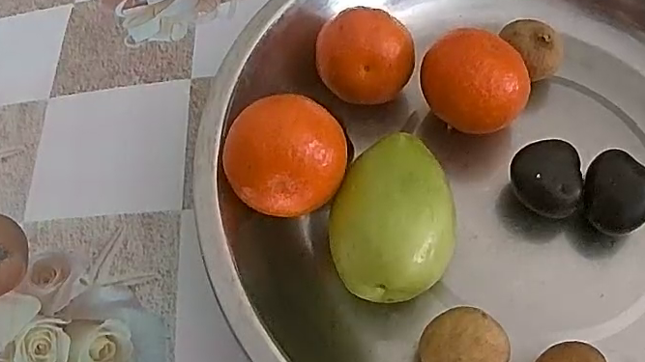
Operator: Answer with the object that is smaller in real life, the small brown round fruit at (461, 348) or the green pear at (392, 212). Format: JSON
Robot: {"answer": "small brown round fruit"}
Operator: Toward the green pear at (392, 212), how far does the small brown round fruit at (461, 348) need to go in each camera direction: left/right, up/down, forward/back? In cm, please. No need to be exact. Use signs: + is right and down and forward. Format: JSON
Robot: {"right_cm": -2, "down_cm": -4, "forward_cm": 0}
